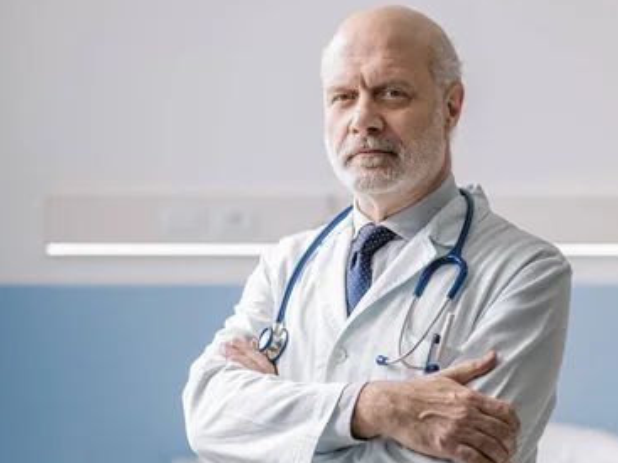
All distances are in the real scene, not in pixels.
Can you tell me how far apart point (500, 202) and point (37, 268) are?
4.63 feet

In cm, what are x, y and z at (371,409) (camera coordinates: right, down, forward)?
(8, 22, 170)

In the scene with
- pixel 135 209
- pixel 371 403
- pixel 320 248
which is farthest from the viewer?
pixel 135 209

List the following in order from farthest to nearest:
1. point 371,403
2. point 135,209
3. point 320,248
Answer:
point 135,209 → point 320,248 → point 371,403

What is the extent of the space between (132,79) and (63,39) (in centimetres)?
24

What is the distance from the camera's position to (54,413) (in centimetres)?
415

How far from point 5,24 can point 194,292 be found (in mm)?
981

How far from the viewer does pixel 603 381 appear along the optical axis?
170 inches

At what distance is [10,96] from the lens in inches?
163

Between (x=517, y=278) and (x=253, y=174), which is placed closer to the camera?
(x=517, y=278)

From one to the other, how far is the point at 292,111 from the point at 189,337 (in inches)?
29.7

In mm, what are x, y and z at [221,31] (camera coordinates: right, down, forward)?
(-266, -607, 4219)

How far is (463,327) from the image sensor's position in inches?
71.8

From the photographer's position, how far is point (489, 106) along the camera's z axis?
429 cm

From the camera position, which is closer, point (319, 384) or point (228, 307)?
point (319, 384)

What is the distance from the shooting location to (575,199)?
4249 mm

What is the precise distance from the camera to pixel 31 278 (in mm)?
4141

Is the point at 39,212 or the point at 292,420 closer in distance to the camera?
the point at 292,420

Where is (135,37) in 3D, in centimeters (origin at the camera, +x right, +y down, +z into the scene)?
(-52, -58, 419)

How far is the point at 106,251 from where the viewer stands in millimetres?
4139

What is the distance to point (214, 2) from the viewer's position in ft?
13.8

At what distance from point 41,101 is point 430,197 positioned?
241 centimetres

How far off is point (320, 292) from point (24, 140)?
236cm
